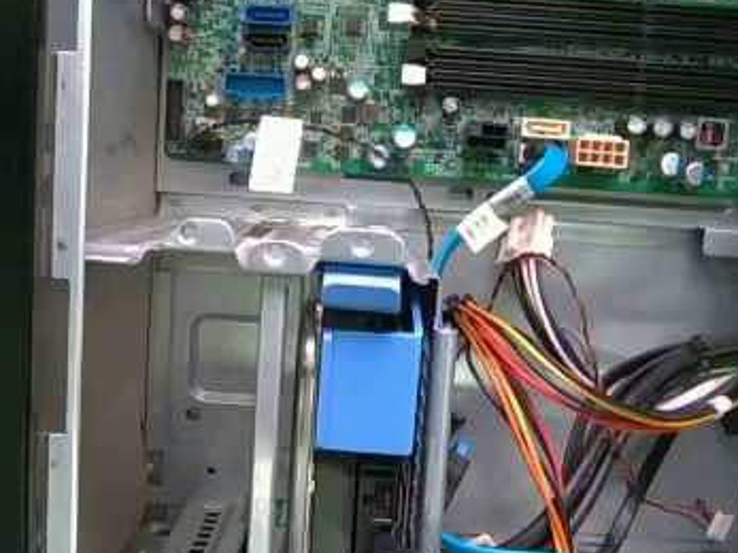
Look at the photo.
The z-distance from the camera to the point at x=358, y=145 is 31.1 centimetres.
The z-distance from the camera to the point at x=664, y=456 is 33.7 centimetres.
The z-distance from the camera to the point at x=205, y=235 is 17.3 centimetres.
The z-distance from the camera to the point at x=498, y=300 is 32.7 centimetres.
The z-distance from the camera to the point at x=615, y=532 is 32.5 centimetres.
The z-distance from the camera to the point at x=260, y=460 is 18.4 centimetres.
